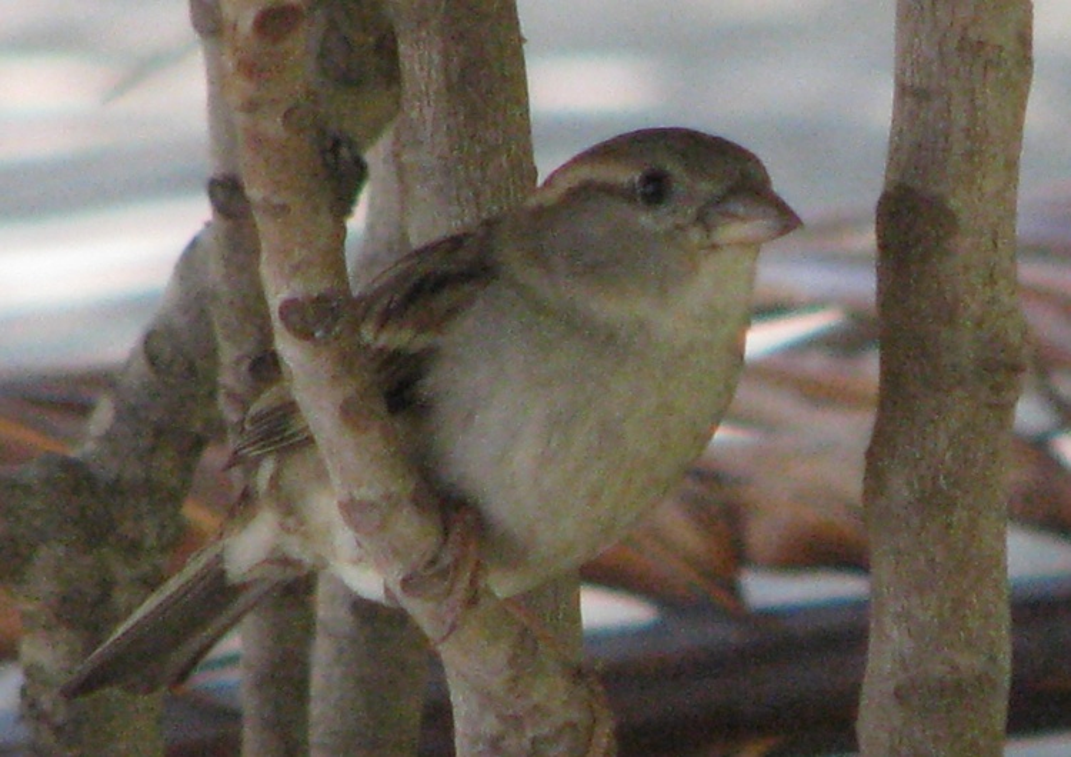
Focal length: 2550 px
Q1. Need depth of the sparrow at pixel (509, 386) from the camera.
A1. 40.4 cm

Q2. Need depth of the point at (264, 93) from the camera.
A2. 31.1 cm

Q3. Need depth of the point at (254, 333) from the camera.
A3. 43.2 cm

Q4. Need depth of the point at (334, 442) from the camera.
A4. 34.2 cm

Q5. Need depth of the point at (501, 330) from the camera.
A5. 40.9 cm

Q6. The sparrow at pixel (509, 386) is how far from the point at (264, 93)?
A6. 10.4 cm

